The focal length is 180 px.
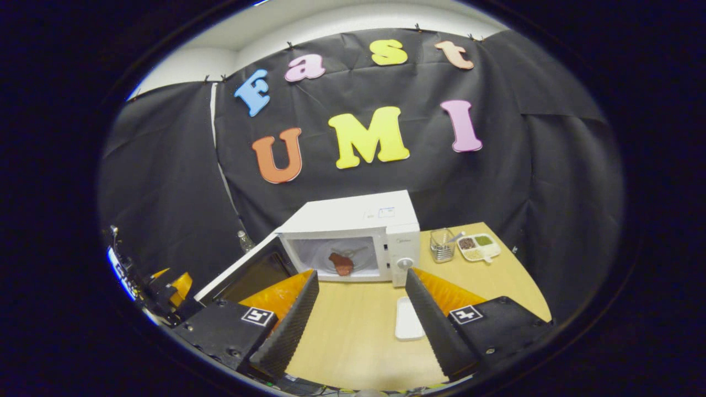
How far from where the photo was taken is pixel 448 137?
2.348ft

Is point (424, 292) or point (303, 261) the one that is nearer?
point (424, 292)

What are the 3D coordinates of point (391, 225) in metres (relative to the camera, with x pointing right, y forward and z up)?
(0.088, 0.433, -0.065)

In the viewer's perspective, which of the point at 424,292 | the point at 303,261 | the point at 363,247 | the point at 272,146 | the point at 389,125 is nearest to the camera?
the point at 424,292

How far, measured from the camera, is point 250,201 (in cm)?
100.2

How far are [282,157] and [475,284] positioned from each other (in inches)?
42.91

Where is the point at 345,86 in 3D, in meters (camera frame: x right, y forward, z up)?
(-0.057, 0.723, 0.681)

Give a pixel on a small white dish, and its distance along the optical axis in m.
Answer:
[408,320], 0.355 m

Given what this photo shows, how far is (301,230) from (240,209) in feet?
2.823

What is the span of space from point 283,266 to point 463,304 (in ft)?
1.733

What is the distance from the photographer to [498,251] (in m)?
0.486

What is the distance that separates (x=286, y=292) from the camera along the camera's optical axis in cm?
10.2

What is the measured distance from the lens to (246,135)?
0.862 m

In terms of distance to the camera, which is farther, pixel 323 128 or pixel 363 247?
pixel 323 128

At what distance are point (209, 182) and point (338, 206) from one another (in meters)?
0.858

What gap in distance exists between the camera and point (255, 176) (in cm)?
94.9

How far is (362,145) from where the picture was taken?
0.832 metres

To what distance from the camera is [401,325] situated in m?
0.343
